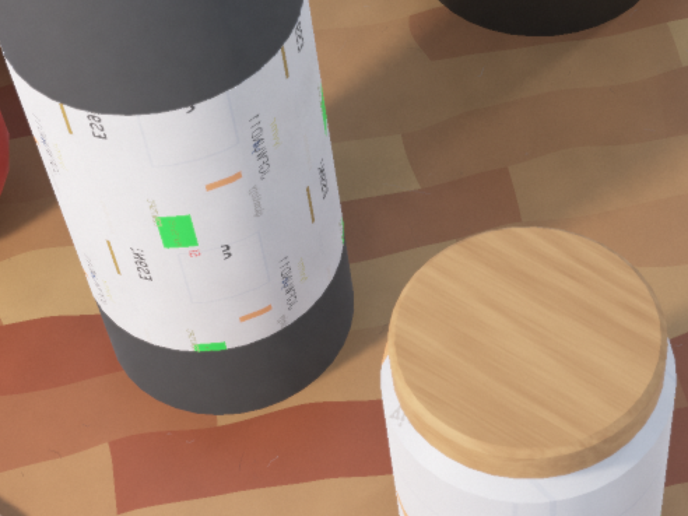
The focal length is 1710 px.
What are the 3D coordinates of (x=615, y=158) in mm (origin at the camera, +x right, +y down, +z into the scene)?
(101, -37, 636)

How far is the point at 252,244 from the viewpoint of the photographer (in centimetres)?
51.6

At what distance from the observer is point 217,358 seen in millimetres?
557

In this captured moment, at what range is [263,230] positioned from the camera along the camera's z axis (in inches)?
20.25

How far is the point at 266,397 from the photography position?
581 mm

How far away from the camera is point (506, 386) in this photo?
454 millimetres

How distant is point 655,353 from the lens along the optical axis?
0.456 m

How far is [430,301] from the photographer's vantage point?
473mm

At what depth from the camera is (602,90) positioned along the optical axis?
0.657 metres

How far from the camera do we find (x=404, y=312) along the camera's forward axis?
0.471m
